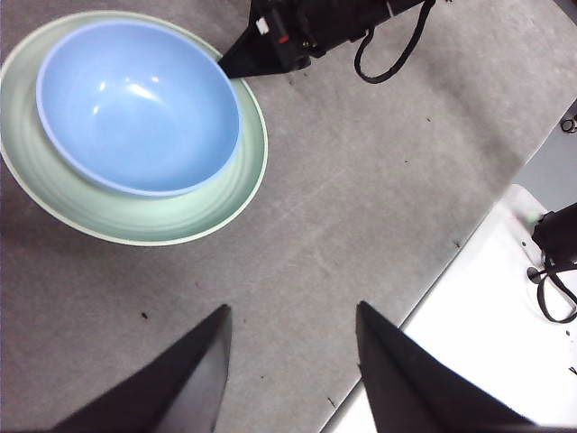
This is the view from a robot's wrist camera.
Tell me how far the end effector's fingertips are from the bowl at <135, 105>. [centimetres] ~28.2 cm
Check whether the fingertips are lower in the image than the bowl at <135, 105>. yes
